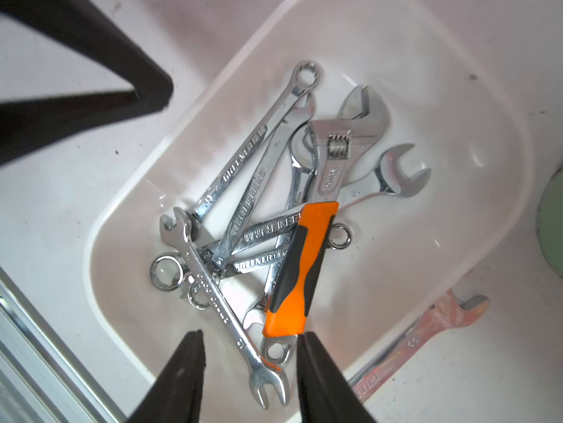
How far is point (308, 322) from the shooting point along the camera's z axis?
204 mm

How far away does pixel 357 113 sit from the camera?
0.647 ft

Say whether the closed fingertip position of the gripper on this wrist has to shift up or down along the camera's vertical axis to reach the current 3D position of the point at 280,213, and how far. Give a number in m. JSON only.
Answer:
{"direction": "up", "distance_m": 0.049}

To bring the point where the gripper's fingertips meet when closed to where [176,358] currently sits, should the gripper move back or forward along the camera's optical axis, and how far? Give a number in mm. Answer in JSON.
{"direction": "back", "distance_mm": 20}

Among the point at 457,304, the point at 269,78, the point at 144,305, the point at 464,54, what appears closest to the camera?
the point at 464,54

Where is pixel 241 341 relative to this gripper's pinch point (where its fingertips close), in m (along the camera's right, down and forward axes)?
(-0.021, 0.043, 0.086)

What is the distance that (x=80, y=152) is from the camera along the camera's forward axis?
190 millimetres

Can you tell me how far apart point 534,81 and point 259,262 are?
0.25 meters

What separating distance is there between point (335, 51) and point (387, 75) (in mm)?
44

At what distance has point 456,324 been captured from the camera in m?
0.21

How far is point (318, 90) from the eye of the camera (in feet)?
0.64

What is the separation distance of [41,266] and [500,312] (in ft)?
1.30

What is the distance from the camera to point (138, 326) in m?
0.15

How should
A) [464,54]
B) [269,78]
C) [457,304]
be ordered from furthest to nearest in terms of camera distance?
[457,304]
[269,78]
[464,54]

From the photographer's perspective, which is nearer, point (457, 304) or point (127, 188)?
point (127, 188)

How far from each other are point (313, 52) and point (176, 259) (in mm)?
193

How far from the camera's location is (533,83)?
0.20 m

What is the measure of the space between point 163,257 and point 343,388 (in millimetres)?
171

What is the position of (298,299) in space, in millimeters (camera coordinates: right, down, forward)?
(12, 62, 181)

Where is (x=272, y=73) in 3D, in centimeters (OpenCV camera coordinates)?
(-0.8, -10.2, 18.8)

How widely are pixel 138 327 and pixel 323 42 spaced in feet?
0.77

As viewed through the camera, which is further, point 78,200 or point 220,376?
point 78,200

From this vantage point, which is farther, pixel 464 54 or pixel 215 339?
pixel 215 339

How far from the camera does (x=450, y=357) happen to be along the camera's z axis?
0.691 feet

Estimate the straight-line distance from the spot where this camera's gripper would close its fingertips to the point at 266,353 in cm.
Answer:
10.5

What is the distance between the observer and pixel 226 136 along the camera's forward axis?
7.60 inches

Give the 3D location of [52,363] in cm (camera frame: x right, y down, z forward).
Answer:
(-21.4, 13.2, 19.8)
